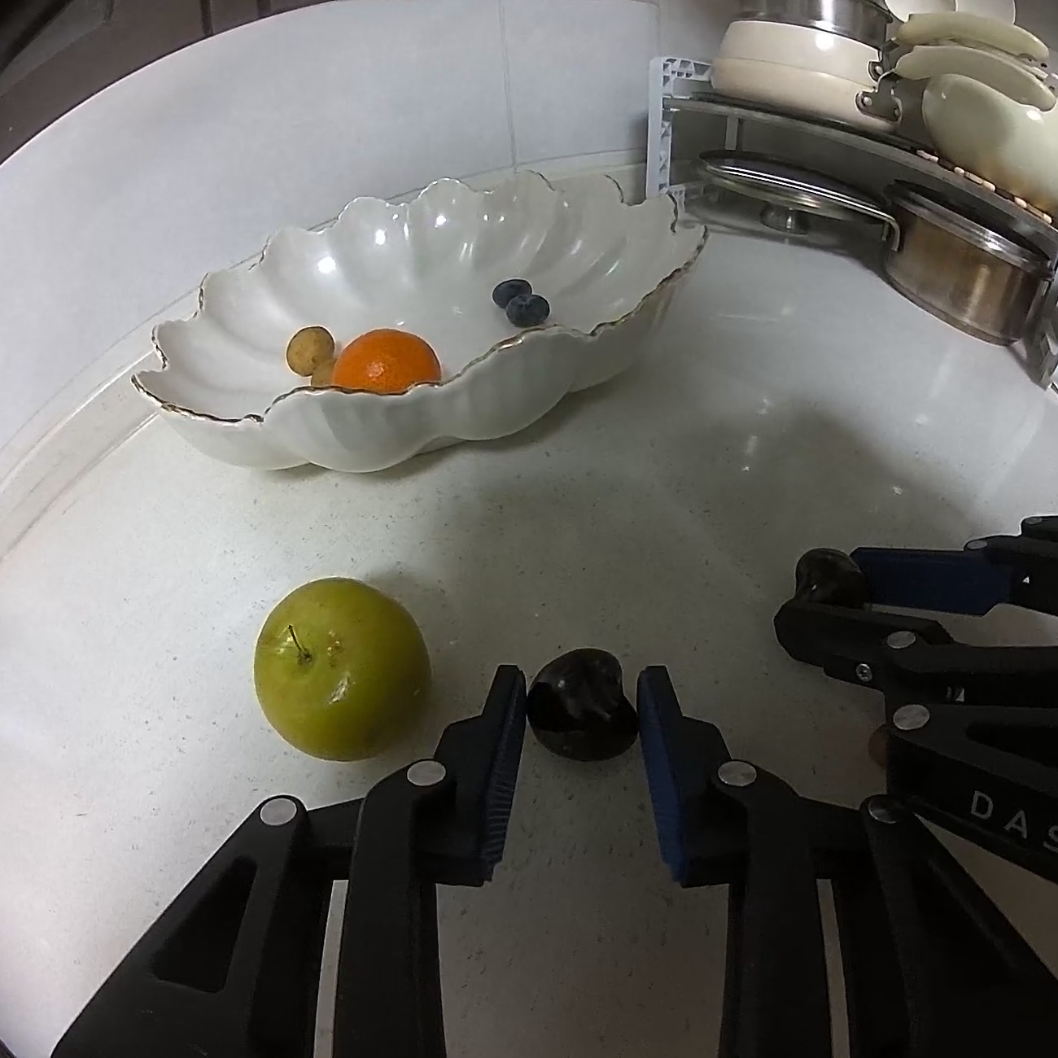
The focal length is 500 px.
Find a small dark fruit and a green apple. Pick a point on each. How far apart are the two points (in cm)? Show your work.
Small dark fruit: pixel (579, 710), depth ≈ 11.6 cm
Green apple: pixel (343, 674), depth ≈ 10.3 cm
Gap in the image plane ≈ 5.5 cm
Depth gap = 11.6 − 10.3 = 1.3 cm
Total distance = √(gap in the image plane² + depth gap²) = √(5.5² + 1.3²) = 5.7 cm
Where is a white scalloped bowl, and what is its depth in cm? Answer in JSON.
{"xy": [421, 266], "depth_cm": 29.3}
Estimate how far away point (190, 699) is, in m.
0.137
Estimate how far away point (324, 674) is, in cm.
10.2
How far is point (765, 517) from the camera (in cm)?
17.8
